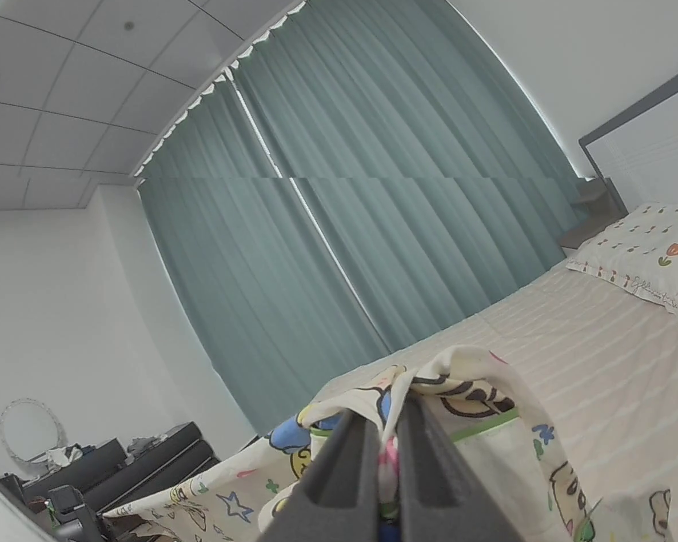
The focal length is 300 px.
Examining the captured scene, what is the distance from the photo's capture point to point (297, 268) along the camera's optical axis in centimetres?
212.3

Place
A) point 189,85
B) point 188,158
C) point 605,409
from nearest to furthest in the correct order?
1. point 605,409
2. point 189,85
3. point 188,158

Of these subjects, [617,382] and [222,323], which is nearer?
[617,382]

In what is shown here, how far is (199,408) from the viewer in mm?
2412

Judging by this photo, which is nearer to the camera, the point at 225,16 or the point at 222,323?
the point at 225,16

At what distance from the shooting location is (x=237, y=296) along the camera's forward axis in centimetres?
239.1

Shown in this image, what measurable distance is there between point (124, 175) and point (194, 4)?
1.875 meters

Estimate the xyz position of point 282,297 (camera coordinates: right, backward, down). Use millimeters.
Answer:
(-421, -2220, 202)

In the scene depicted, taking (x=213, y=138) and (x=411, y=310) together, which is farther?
(x=213, y=138)

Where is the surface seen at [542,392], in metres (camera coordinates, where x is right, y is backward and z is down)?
(0.458, -0.565, 0.294)

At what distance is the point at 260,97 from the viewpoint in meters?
2.011

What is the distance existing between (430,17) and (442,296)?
184.0 centimetres

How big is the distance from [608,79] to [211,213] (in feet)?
8.658

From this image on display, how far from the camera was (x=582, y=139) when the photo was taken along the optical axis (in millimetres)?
1022

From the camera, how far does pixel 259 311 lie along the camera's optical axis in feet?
7.667

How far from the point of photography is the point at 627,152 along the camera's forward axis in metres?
0.751

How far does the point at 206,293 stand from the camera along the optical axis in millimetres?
2525

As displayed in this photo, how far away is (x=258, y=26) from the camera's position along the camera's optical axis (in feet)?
6.032

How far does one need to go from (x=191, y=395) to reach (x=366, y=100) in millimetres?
2735

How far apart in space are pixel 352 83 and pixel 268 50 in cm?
82.9

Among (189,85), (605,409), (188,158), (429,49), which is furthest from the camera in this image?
(188,158)

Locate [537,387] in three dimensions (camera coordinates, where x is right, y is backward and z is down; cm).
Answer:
(46.2, -59.1, 29.2)

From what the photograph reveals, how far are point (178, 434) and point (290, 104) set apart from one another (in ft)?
8.864
